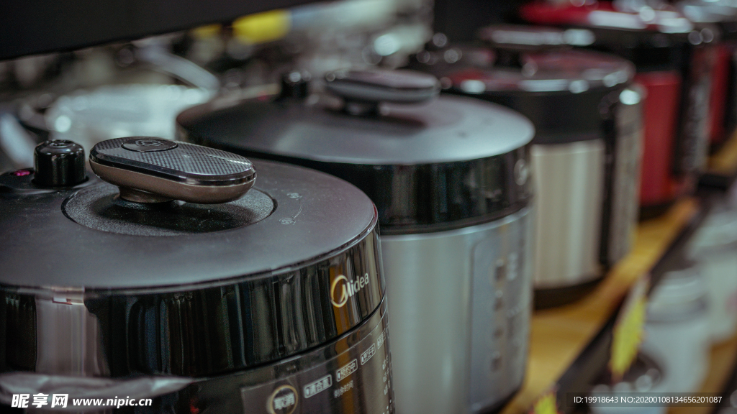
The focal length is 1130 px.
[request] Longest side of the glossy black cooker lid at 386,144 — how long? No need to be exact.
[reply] 28 cm
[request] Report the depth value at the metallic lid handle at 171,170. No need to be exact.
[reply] 72 cm
